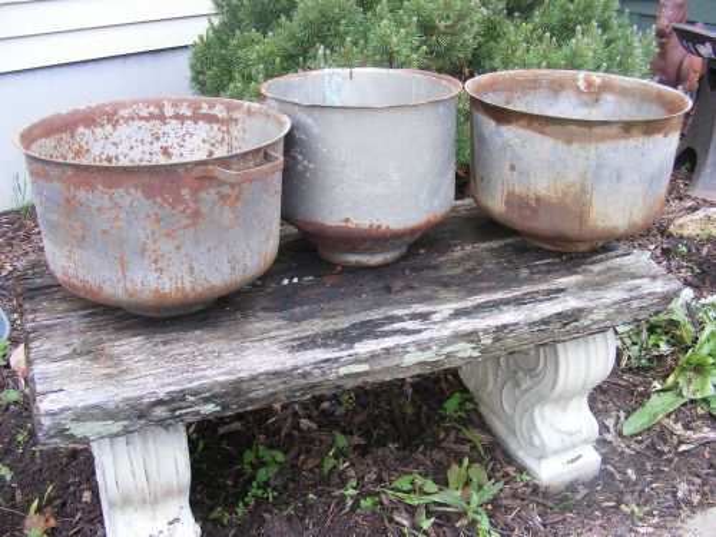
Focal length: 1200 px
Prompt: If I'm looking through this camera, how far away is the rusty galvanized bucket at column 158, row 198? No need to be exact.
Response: About 171 cm.

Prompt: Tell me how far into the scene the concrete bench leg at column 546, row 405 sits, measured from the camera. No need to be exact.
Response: About 232 cm.

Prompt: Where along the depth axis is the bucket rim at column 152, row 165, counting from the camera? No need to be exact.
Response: About 169 cm.

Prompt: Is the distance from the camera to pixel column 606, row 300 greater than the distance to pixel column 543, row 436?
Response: No.

